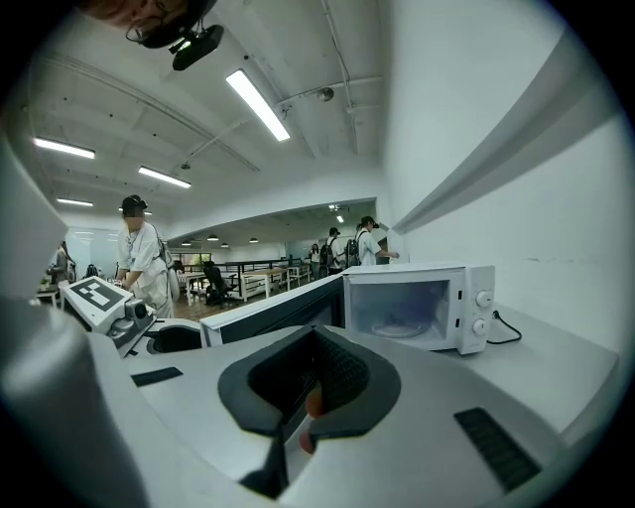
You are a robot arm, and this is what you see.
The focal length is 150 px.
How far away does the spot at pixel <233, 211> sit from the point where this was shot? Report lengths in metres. 3.57 m
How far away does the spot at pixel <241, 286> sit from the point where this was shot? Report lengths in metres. 3.48 m
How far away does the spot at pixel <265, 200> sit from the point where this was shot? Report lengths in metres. 3.28 m
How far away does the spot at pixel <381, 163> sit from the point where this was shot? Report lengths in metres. 2.41 m
